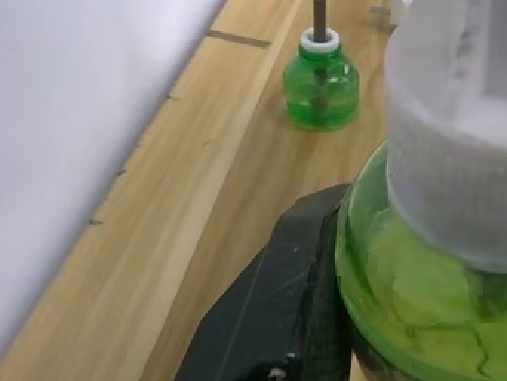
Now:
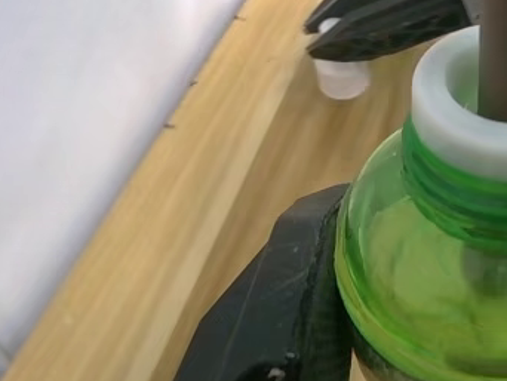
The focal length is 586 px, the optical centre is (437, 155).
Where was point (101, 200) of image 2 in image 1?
[15, 313]
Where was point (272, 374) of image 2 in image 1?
on the gripper
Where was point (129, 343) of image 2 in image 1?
out of view
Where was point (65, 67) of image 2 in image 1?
out of view
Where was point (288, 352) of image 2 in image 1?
on the gripper
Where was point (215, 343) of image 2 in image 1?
on the gripper
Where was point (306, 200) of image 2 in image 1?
on the gripper
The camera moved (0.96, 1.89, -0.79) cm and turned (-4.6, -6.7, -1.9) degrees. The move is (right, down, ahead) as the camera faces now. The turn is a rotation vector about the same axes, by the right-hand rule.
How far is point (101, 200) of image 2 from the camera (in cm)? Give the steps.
Same point in image 1: (15, 313)
Lens distortion: too large to triangulate
Depth by eye ≈ 27.4 cm
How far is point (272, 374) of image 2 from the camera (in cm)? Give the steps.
Same point in image 1: it moves with the camera, so can't triangulate
Depth by eye ≈ 5.8 cm
